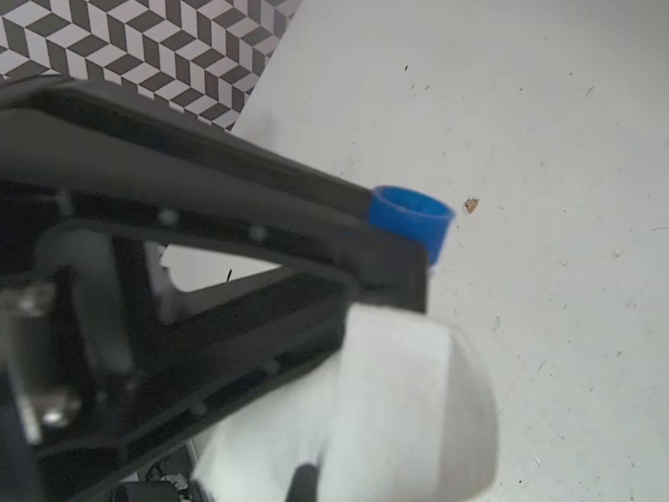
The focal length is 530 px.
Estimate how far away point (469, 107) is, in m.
0.375
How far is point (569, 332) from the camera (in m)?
0.283
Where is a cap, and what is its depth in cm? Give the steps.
Location: (409, 213)
Edges: (373, 191), (445, 239)
Size in pixels = √((445 - 373)² + (239 - 191)²) = 87 px
Physical size ≈ 1.7 cm
Depth = focal length · physical size / size in pixels = 530 · 1.7 / 87 = 10.4 cm
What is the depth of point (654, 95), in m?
0.290
